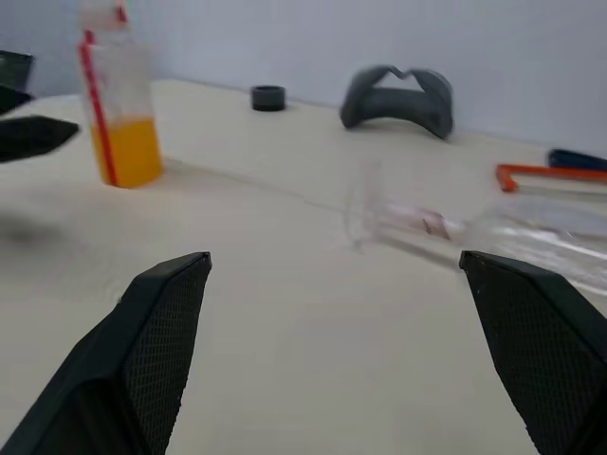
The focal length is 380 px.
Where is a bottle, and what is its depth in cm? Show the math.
Position in the image: (119, 109)
Opposite edges: (84, 97), (149, 88)
Span in the image = √((149 - 84)² + (97 - 88)²) = 66 px
Real span ≈ 6.3 cm
Distance from the camera = focal length × real span / span in the image = 380 × 6.3 / 66 = 36.3 cm
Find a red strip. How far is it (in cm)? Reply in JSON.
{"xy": [85, 51], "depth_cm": 32.7}
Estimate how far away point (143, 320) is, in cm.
6.3
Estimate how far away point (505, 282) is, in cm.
8.1
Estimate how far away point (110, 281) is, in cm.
25.3
